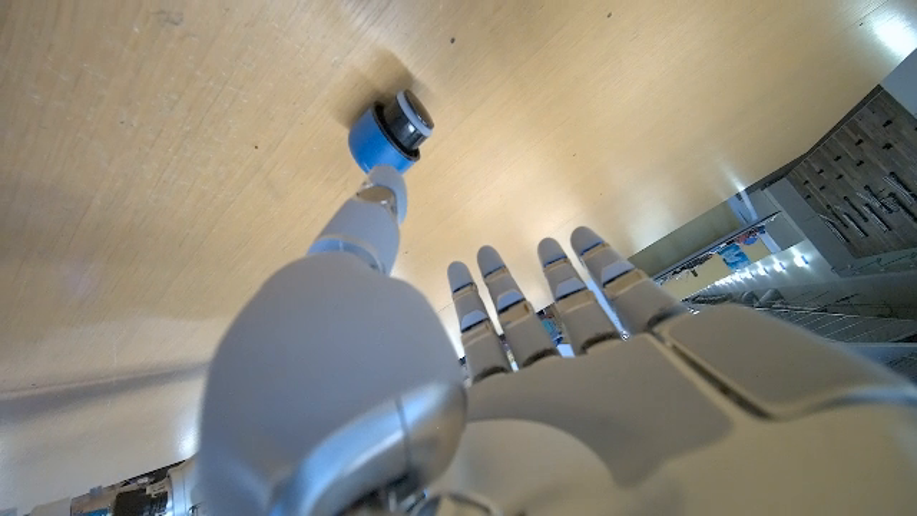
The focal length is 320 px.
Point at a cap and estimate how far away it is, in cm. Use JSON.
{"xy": [383, 132], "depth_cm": 20.1}
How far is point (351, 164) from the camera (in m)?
0.255
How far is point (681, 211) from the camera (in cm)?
94.7
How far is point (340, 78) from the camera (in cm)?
19.5
